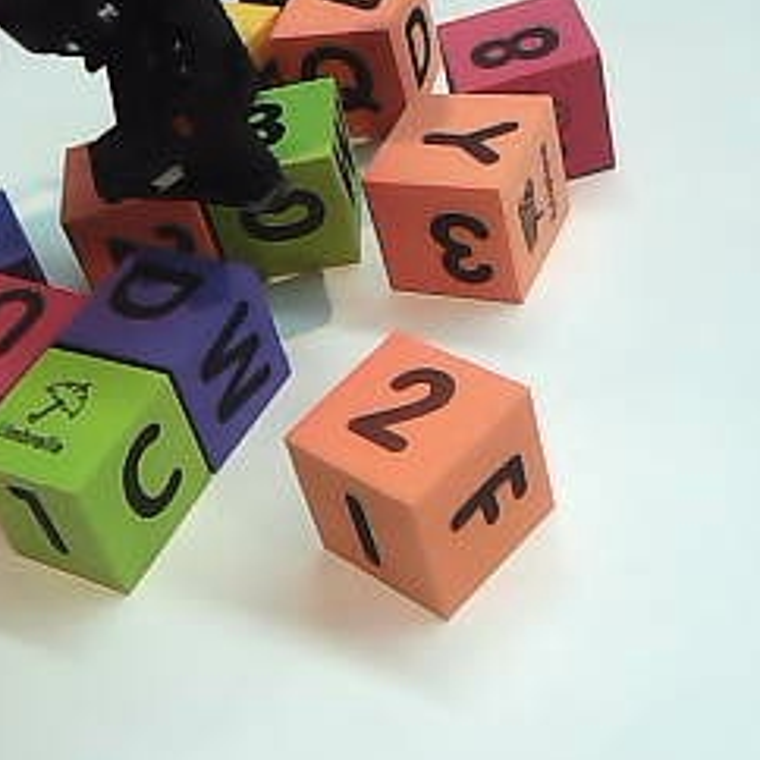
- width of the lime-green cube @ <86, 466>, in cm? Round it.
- 7 cm
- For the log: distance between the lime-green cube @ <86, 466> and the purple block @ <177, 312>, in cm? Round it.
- 7 cm
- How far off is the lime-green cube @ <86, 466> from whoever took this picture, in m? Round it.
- 0.42 m
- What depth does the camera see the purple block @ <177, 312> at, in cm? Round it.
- 46 cm
